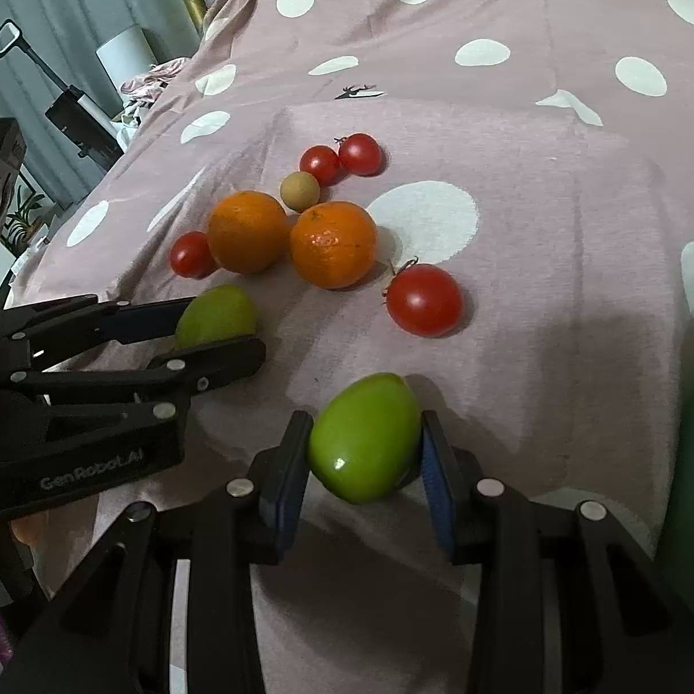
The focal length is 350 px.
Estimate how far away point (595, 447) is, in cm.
8.7
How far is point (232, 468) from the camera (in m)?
0.133
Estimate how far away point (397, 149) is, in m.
0.215
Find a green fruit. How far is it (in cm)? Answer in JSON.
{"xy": [364, 441], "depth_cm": 9.4}
